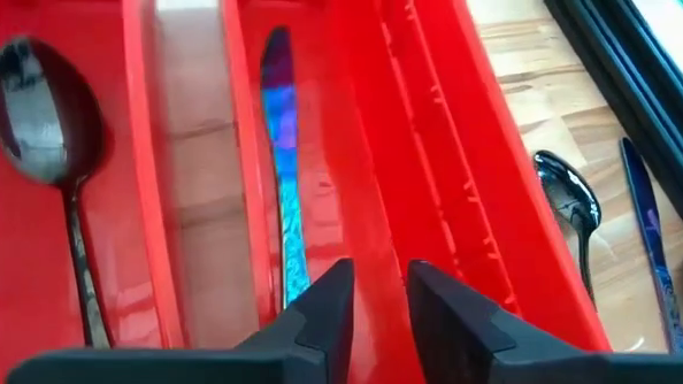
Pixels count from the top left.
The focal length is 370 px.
vertical error from the tool axis to the iridescent knife located at (282,173), wrist view (mm): 4 up
the iridescent knife located at (282,173) sideways correction (mm): 41 to the left
Hand cam up/down from the tool axis for the dark spoon located at (36,127): up
forward reach from the gripper tips to the iridescent knife located at (282,173) (mm): 104
the dark spoon located at (36,127) axial distance ahead of gripper (mm): 64
sideways alignment to the dark spoon located at (36,127) (mm): 140 to the left
